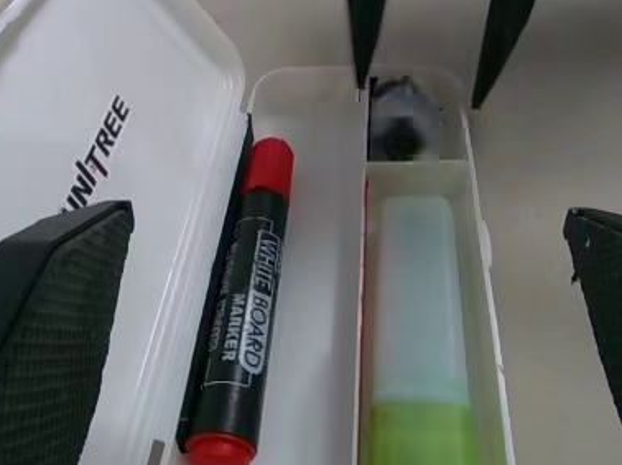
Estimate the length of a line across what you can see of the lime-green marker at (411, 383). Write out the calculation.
Real size ~ 2.5 cm
Endpoints: (374, 386), (466, 380)
Size in the image = sqrt((466 - 374)**2 + (386 - 380)**2) = 92 px
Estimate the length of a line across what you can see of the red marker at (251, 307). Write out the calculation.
Real size ~ 1.6 cm
Endpoints: (218, 301), (273, 312)
Size in the image = sqrt((273 - 218)**2 + (312 - 301)**2) = 56 px
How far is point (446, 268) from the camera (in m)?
0.198
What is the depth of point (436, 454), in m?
0.160
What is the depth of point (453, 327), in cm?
18.4
